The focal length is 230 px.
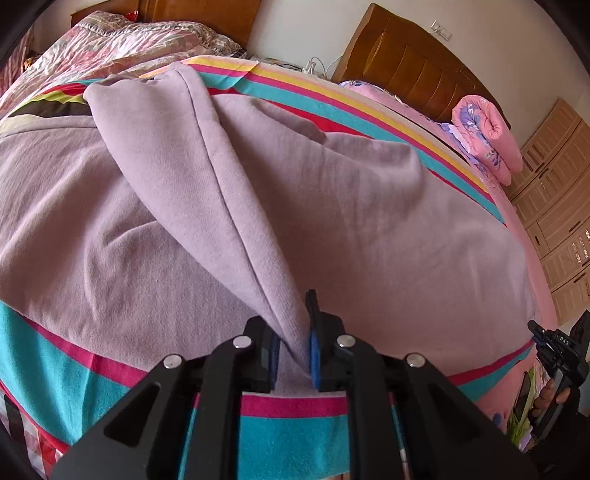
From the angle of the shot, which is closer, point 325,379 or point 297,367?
point 325,379

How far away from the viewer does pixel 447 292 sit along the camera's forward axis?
0.591 feet

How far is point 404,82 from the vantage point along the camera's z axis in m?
1.083

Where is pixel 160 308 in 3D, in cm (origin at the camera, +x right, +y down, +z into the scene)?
(-7.1, 3.5, 10.2)

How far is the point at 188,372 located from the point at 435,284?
0.204m

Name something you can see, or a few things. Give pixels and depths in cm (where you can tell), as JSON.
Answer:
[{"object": "wooden headboard", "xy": [417, 70], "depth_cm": 100.3}, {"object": "striped blanket", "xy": [302, 425], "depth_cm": 9.7}, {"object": "rolled pink quilt", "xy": [487, 133]}]

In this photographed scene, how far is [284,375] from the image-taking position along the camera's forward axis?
10.8 cm

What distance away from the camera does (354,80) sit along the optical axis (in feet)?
3.529

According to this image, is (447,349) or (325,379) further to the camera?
(447,349)

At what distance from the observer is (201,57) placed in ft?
1.013

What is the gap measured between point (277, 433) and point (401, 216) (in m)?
0.202

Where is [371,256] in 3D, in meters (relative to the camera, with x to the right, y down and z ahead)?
(0.059, 0.010, 0.166)

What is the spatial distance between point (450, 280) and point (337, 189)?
0.492 feet

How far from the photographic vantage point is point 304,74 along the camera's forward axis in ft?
1.254

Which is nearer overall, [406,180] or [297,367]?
[297,367]

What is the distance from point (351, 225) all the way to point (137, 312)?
15.5 cm

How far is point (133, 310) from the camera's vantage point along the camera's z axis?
96 millimetres

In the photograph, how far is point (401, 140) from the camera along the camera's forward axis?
34.5 centimetres
